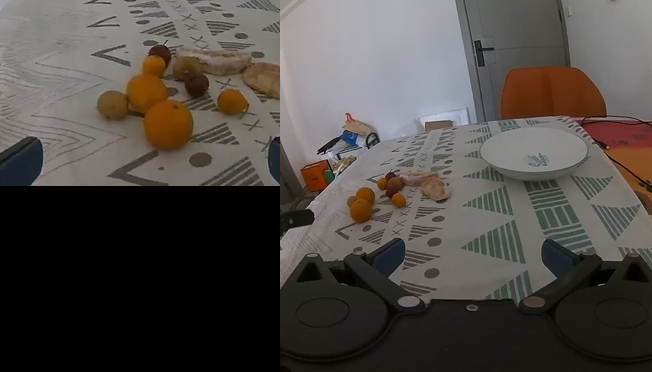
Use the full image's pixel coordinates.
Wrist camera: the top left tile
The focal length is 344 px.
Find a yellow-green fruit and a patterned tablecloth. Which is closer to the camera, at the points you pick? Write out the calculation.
Yellow-green fruit: pixel (111, 105), depth ≈ 30.0 cm
Patterned tablecloth: pixel (50, 46), depth ≈ 41.1 cm
Compare the depths: 30.0 < 41.1
Closer: yellow-green fruit
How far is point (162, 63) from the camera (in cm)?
36.5
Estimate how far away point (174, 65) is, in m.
0.363
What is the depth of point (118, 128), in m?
0.296
